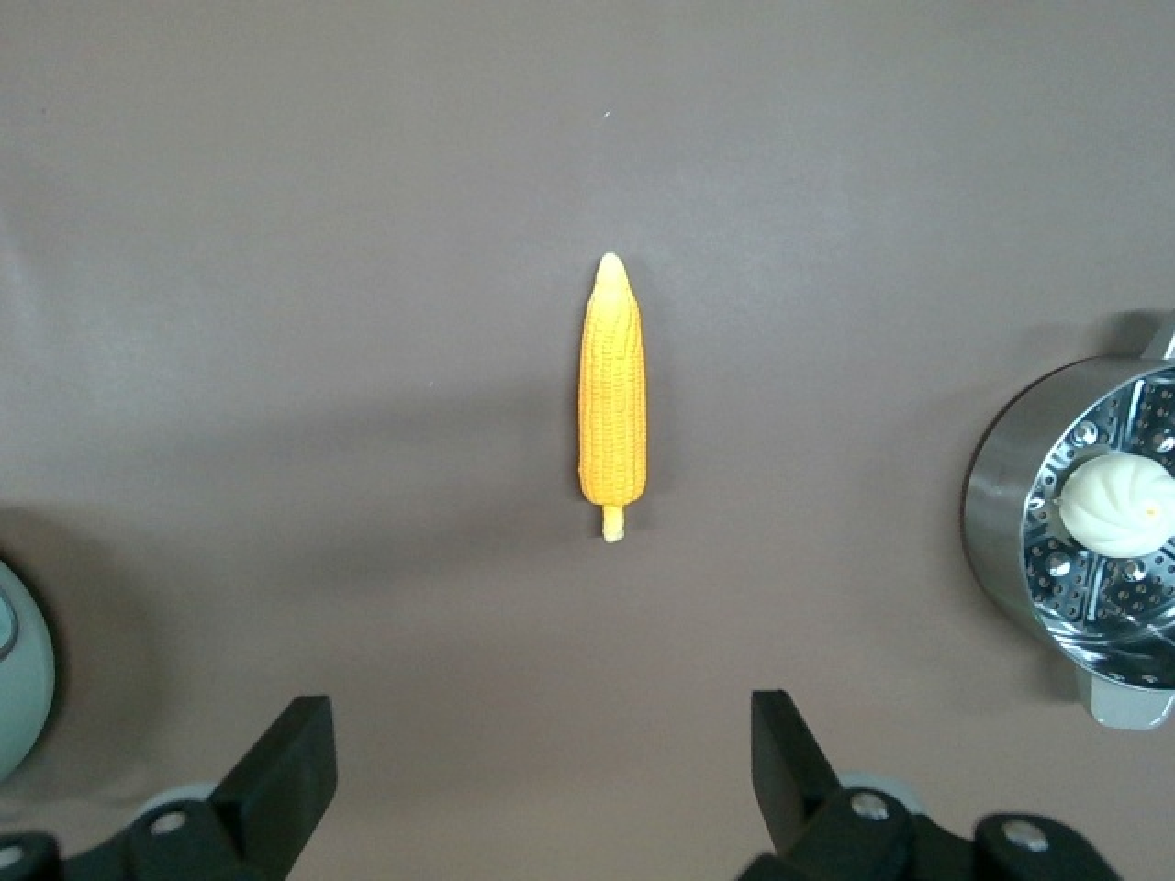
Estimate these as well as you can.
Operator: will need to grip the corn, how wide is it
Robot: 4.7 cm
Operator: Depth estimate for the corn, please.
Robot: 49.8 cm
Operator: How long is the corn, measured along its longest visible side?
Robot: 20.8 cm
